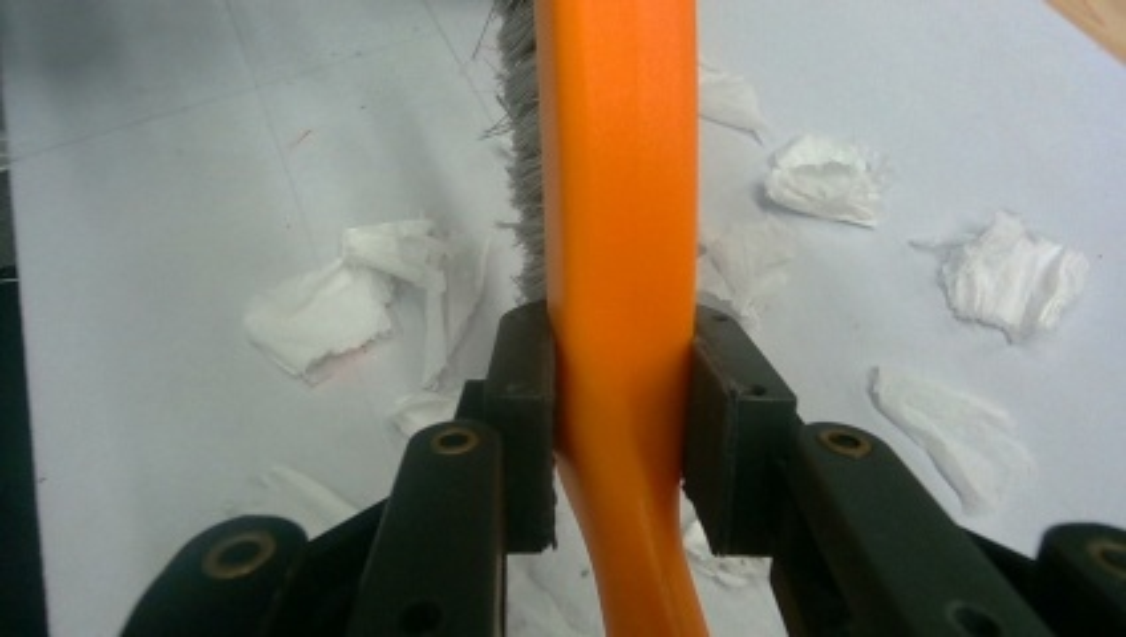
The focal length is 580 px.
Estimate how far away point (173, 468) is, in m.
0.193
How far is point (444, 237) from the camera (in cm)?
23.3
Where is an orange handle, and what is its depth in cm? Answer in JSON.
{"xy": [614, 46], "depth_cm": 8.0}
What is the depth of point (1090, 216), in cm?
24.5
